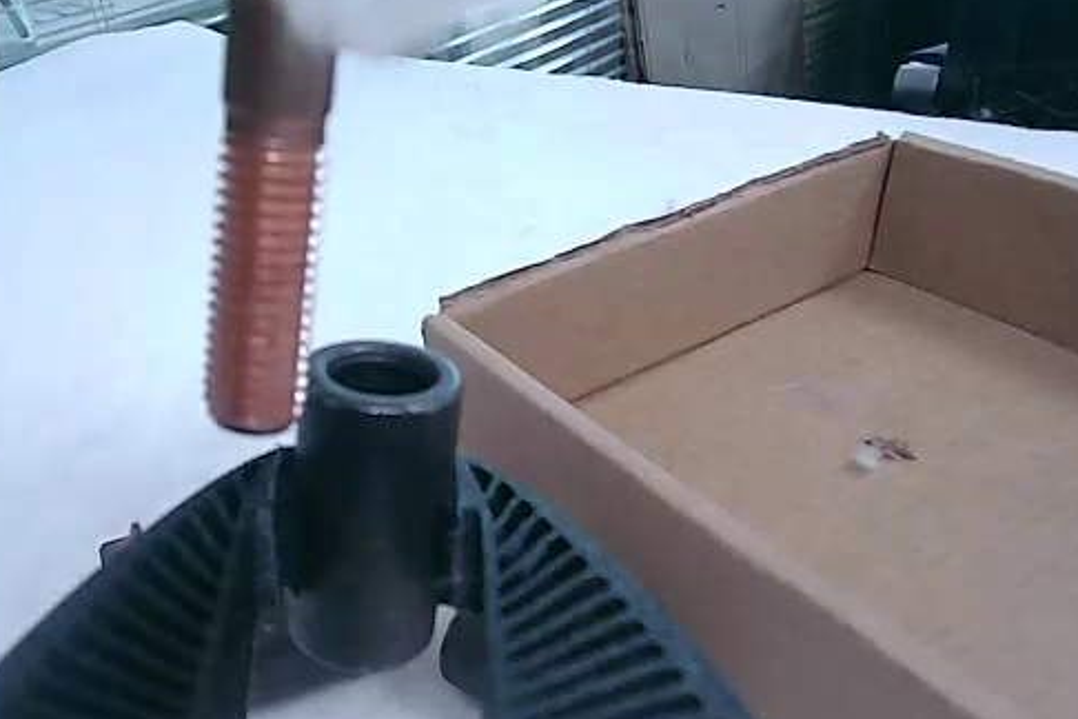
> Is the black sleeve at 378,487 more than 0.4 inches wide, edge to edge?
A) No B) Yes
B
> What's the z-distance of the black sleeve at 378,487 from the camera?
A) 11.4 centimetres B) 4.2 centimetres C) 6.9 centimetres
A
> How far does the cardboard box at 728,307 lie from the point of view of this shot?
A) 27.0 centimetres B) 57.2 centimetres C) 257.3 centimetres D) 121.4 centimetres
A
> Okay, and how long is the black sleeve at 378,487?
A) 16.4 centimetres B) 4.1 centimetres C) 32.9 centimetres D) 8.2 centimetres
B
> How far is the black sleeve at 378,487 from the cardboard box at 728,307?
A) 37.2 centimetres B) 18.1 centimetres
B
